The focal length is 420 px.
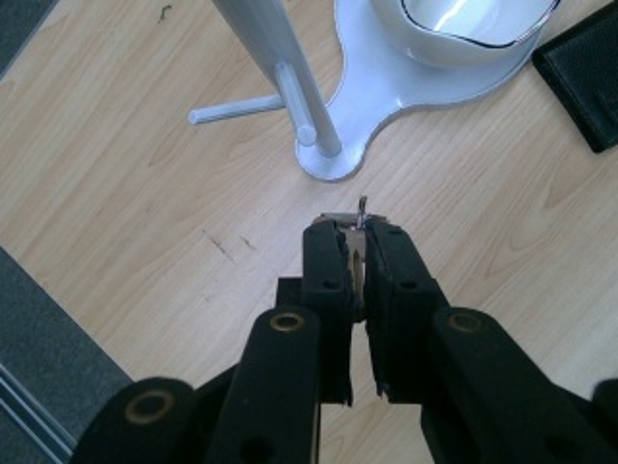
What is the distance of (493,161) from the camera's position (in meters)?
0.34

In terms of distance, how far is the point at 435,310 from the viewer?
0.257 ft

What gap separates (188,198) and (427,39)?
0.766ft

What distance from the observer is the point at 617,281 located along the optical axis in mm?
319

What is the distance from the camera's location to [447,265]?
1.112 feet

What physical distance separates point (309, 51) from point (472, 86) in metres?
0.14

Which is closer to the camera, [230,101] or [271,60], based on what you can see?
[271,60]

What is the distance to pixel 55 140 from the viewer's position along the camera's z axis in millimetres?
399

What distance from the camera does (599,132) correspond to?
1.019 feet

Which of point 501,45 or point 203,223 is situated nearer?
point 501,45

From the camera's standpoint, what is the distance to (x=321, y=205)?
357mm

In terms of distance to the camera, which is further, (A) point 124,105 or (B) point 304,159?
(A) point 124,105

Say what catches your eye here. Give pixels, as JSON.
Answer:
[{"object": "small key", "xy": [360, 225]}]

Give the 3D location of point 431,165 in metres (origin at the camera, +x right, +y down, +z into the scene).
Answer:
(0.101, -0.055, 0.343)

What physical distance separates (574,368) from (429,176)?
0.19m

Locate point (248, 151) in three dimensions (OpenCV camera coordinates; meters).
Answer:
(-0.053, -0.071, 0.368)

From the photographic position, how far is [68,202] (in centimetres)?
39.5

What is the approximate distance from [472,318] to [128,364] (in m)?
0.38
